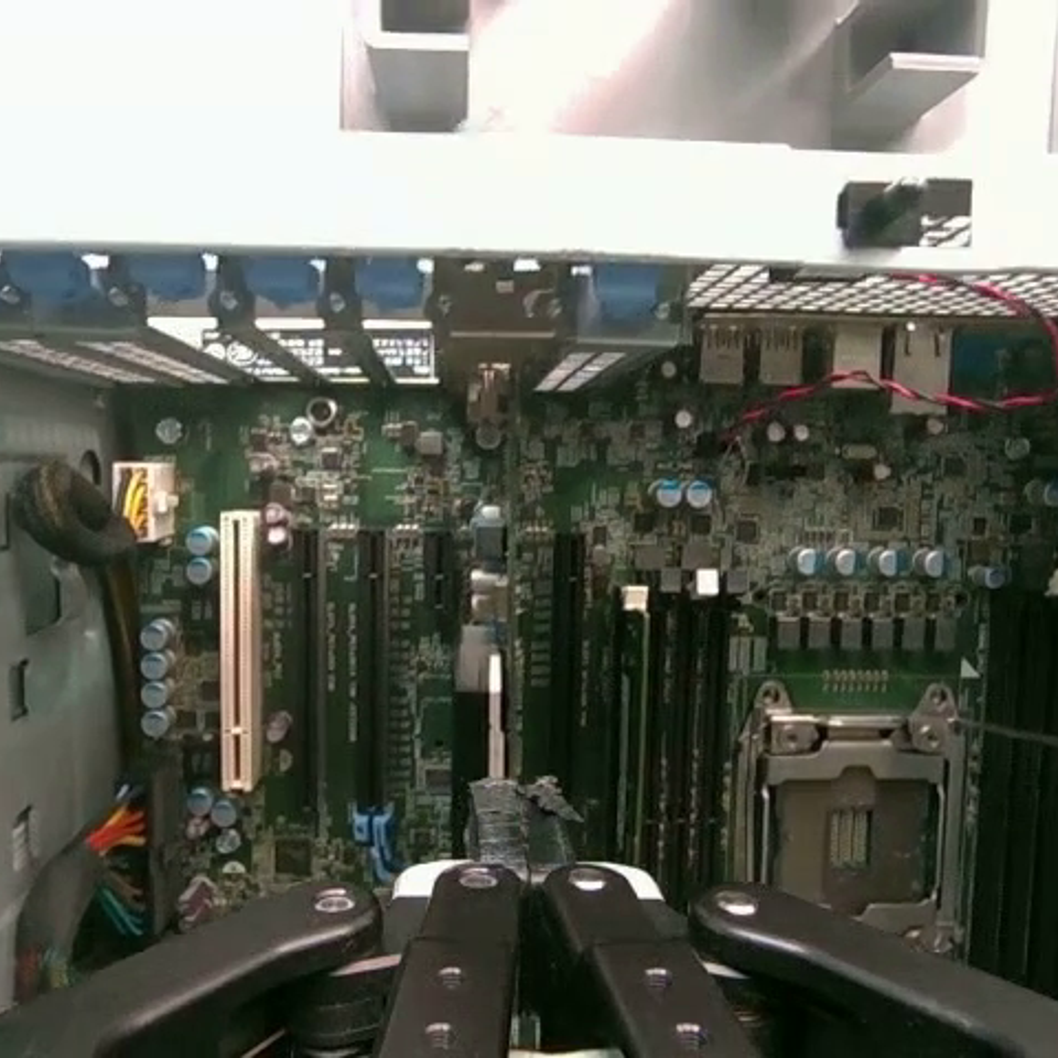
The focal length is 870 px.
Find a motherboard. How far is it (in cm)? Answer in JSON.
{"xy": [686, 611], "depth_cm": 27.3}
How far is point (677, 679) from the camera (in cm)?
27.7
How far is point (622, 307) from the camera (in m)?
0.158
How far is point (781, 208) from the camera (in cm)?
12.3
